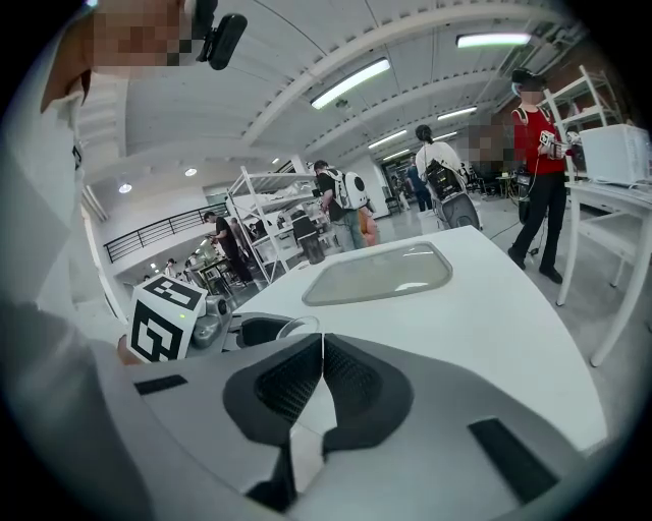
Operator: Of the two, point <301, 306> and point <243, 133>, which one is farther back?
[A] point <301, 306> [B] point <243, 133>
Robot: [B] point <243, 133>
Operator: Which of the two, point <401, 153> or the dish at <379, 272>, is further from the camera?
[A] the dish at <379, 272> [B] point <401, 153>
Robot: [B] point <401, 153>
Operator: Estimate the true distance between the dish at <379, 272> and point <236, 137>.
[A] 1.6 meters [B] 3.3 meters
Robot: [B] 3.3 meters
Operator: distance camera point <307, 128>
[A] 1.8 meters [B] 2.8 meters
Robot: [B] 2.8 meters
